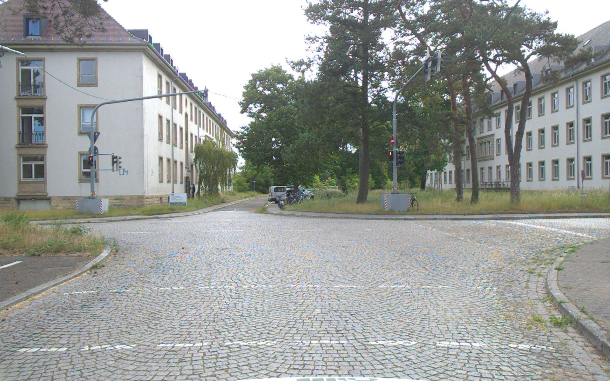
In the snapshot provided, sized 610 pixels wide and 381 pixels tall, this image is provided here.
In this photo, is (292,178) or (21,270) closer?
(21,270)

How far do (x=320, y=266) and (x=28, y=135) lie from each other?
1517 inches

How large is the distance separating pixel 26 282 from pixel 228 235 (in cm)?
878

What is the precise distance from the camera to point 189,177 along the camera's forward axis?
57522 mm

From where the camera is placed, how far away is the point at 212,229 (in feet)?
66.2

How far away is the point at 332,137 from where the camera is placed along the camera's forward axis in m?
32.7

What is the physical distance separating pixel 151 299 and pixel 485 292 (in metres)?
4.95

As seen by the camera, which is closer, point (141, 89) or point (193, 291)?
point (193, 291)

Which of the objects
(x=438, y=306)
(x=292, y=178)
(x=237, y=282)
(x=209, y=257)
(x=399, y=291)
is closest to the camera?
(x=438, y=306)

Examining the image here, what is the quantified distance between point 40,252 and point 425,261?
860 centimetres

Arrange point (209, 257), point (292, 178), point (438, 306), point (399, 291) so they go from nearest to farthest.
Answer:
point (438, 306) → point (399, 291) → point (209, 257) → point (292, 178)

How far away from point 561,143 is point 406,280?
5213 cm

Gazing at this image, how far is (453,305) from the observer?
6857 mm

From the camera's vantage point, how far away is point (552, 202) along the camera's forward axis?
1115 inches

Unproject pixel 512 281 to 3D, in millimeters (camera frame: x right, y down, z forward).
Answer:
(3487, 1534, 8820)

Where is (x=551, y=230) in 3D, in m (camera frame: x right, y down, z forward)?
(8.50, 1.44, 18.04)

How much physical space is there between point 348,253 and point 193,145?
166 ft

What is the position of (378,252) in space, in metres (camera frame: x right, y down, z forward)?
(1.68, 1.50, 12.50)

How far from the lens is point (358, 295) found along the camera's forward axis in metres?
7.49

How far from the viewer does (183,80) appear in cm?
5120

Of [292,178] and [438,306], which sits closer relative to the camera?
[438,306]

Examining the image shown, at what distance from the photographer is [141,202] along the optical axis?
129 feet

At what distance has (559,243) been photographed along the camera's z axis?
14.7m
